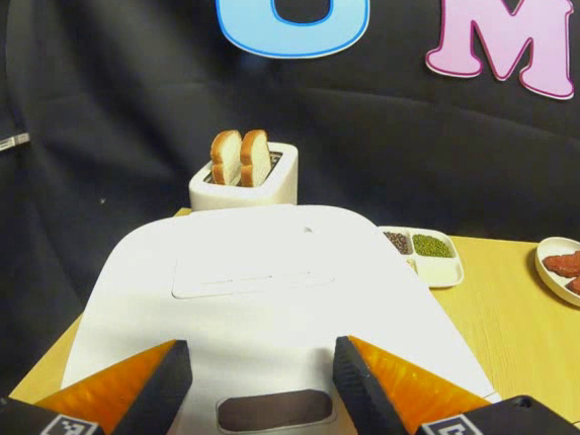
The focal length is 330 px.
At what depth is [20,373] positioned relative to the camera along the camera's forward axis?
552 mm

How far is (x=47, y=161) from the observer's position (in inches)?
24.12

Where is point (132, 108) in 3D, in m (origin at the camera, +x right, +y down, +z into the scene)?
(-0.326, -0.262, 0.585)

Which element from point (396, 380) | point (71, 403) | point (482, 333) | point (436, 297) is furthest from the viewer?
point (436, 297)

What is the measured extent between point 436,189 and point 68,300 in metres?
1.001

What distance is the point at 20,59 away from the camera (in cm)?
46.1

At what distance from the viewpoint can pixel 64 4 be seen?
432mm

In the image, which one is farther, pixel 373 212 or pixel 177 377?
pixel 373 212

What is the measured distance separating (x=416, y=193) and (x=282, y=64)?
14.98 inches

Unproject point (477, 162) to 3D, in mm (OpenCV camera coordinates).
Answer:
(376, -123, 562)

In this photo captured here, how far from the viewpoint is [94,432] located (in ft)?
0.197

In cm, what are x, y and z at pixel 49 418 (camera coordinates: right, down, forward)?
(-7.1, 7.1, 5.9)

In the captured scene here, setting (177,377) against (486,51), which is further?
(486,51)

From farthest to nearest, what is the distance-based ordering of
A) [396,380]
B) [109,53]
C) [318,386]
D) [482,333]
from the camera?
1. [109,53]
2. [482,333]
3. [318,386]
4. [396,380]

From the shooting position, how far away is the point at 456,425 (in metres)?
0.069

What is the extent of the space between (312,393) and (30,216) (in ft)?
2.669

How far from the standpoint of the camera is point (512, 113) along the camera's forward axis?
1.609ft

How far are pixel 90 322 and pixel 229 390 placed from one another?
112mm

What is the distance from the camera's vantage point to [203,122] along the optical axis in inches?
23.71

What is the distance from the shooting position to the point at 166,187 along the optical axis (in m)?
0.701

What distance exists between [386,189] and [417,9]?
0.403 meters

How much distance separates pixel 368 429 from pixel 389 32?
607 millimetres

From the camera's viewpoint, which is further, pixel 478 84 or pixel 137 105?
pixel 137 105
